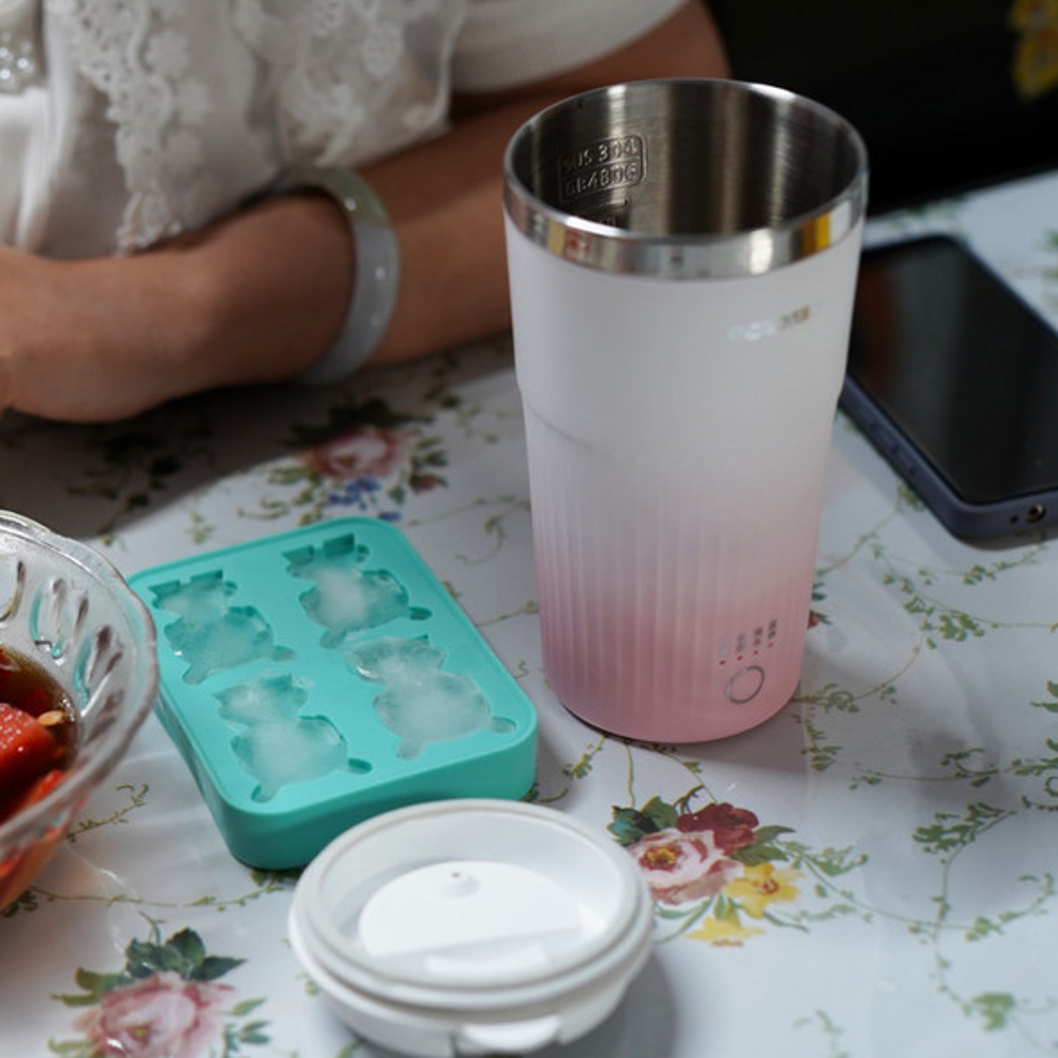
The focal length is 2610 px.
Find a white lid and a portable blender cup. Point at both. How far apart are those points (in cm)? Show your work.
White lid: pixel (471, 928), depth ≈ 62.9 cm
Portable blender cup: pixel (677, 389), depth ≈ 62.4 cm
Difference in the image plane ≈ 13.8 cm
Depth difference = 62.9 − 62.4 = 0.5 cm
Total distance = √(difference in the image plane² + depth difference²) = √(13.8² + 0.5²) = 13.8 cm
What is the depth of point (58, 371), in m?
0.83
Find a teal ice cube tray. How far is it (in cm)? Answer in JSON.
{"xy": [328, 686], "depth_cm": 71.1}
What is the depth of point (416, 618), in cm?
73.6
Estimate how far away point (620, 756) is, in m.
0.71
